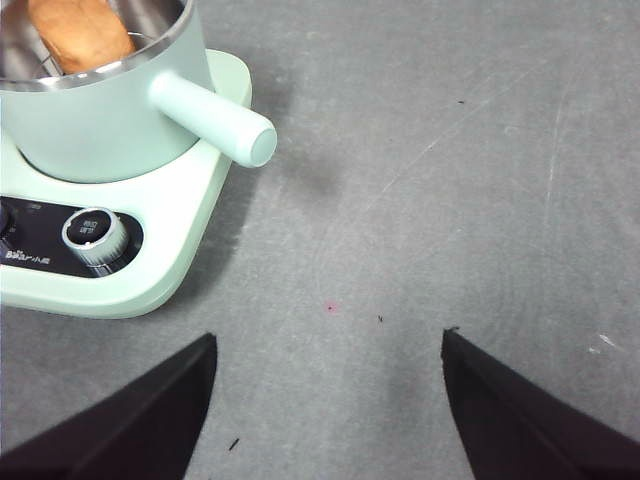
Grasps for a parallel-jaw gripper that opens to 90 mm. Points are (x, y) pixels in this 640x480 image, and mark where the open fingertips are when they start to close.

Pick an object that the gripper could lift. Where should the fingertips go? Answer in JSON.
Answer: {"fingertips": [[49, 238], [150, 244]]}

